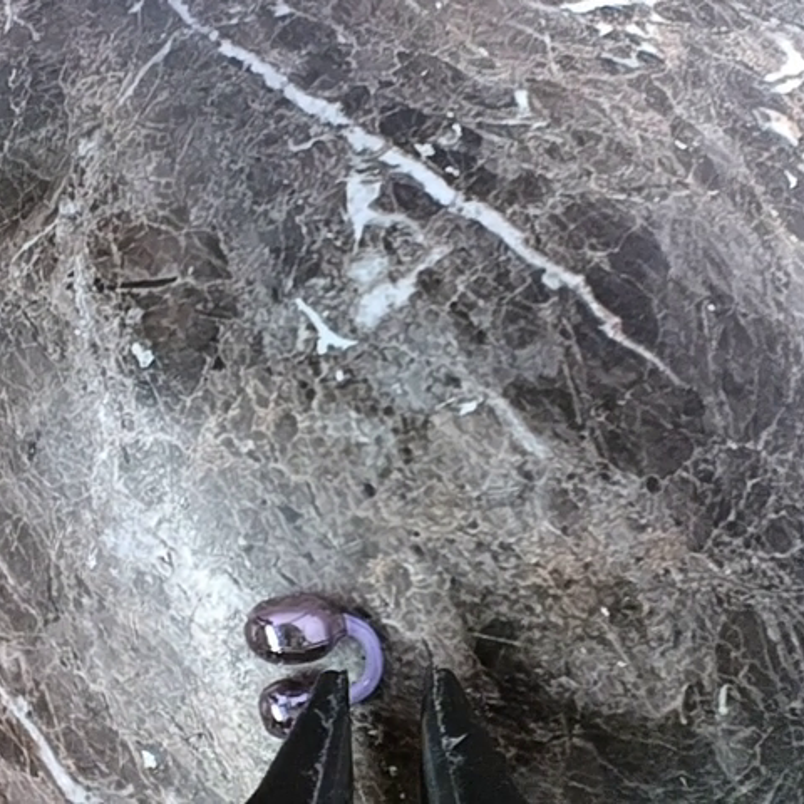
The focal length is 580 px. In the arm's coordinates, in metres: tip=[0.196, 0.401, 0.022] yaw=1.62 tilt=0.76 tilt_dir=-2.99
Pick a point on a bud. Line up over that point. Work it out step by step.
Bud: at (302, 630)
Going straight down, the gripper lands at: (391, 683)
Gap right in the image ≈ -0.016 m
Gap up in the image ≈ 0.012 m
Image right, in the arm's axes = (cos(yaw), sin(yaw)) = (cos(1.62), sin(1.62)) = (-0.049, 0.999)
Image up, in the arm's axes = (-sin(yaw), cos(yaw)) = (-0.999, -0.049)
Move = gap right * image right + gap up * image up = -0.016 * (-0.049, 0.999) + 0.012 * (-0.999, -0.049) = (-0.011, -0.017) m
Target = tip + move = (0.196, 0.401) + (-0.011, -0.017) = (0.185, 0.384) m
Length of the move = sqrt((-0.011)^2 + (-0.017)^2) = 0.02025 m
Lined up before moving (within 0.02 m)? 0.02025 >= 0.02, so no
